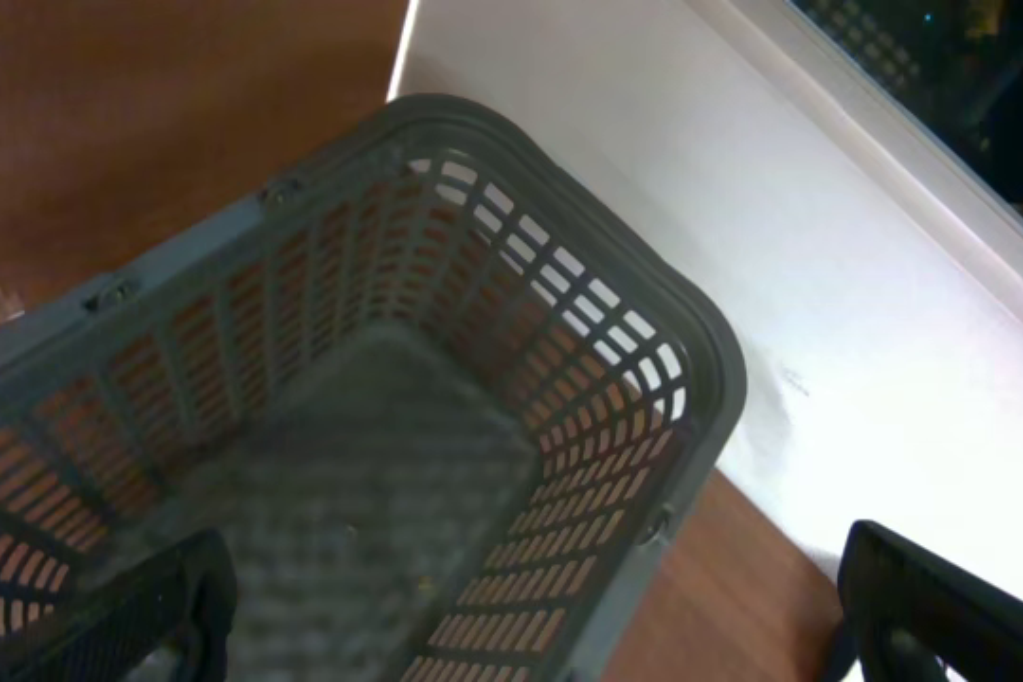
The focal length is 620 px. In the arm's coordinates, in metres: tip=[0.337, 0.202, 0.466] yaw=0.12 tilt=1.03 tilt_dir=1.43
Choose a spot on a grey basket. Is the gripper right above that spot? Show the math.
Grey basket: at (423, 247)
Where the gripper would land: (295, 663)
Gap right in the image ~ 0.033 m
Gap up in the image ~ 0.307 m
Image right, in the arm's axes = (cos(yaw), sin(yaw)) = (cos(0.12), sin(0.12)) = (0.993, 0.120)
Image up, in the arm's axes = (-sin(yaw), cos(yaw)) = (-0.120, 0.993)
Move = gap right * image right + gap up * image up = 0.033 * (0.993, 0.120) + 0.307 * (-0.120, 0.993) = (-0.004, 0.309) m
New position = tip + move = (0.337, 0.202) + (-0.004, 0.309) = (0.333, 0.511) m
Distance to move = sqrt((-0.004)**2 + 0.309**2) = 0.309 m
Lined up (within 0.02 m)? 0.309 >= 0.02, so no
